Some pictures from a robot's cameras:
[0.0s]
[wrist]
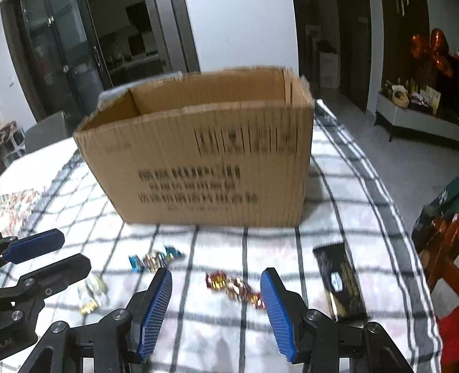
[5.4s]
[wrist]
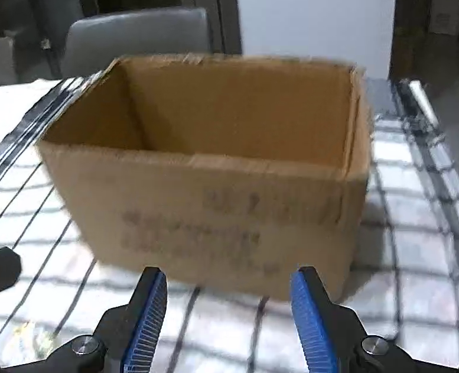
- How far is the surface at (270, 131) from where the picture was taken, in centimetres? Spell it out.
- thirty-five centimetres
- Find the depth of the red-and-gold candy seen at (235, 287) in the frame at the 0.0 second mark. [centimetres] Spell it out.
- eighteen centimetres
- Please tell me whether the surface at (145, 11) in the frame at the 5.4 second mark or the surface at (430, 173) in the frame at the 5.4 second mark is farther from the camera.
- the surface at (145, 11) in the frame at the 5.4 second mark
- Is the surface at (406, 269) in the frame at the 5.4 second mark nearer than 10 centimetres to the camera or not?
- no
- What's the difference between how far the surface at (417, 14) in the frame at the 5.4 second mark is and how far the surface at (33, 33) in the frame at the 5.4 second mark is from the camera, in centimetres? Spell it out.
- one hundred ten centimetres
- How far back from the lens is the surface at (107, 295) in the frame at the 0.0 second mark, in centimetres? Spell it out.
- twenty centimetres
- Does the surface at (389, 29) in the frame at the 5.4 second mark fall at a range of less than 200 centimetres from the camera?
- yes
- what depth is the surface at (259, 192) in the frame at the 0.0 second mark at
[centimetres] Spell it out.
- twenty-one centimetres
